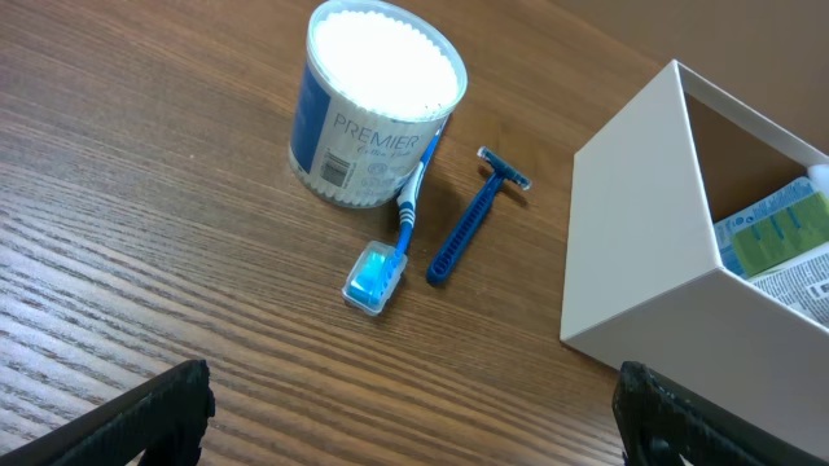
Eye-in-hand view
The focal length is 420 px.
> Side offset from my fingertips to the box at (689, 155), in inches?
5.7 inches to the right, approximately.
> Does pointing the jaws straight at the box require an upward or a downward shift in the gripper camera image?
Direction: up.
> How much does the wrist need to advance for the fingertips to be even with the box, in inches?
Approximately 5.7 inches.
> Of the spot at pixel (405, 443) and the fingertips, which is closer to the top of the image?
The fingertips are nearer the top of the image than the spot at pixel (405, 443).
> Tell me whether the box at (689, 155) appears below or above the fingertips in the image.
The box at (689, 155) appears above the fingertips in the image.
